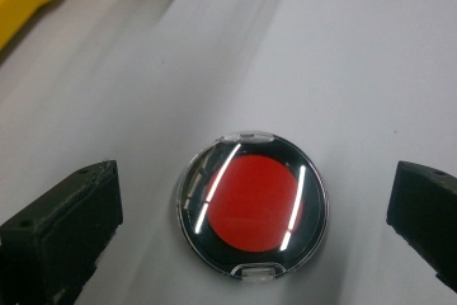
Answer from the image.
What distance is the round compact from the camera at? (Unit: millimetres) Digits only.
117
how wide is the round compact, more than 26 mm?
Yes.
